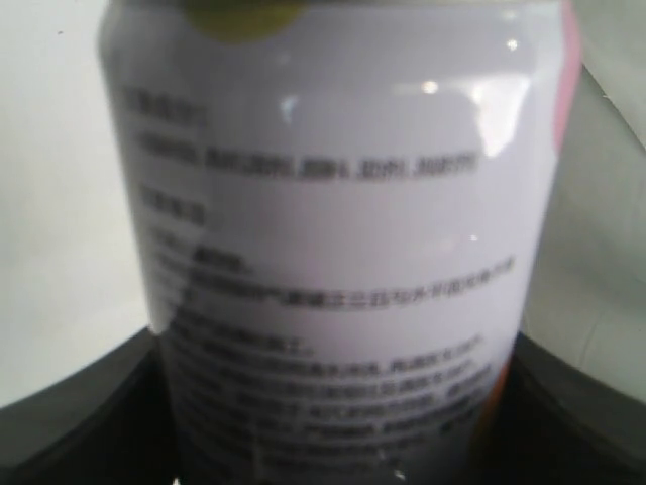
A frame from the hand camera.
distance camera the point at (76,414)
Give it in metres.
0.072 m or so.
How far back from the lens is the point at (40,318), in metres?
Somewhere near 0.212 m.
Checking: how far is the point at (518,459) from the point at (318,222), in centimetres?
roughly 5.7 cm
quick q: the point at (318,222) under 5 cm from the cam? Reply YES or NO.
NO
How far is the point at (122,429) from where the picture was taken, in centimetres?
7.9 cm or so.
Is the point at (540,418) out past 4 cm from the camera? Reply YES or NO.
YES
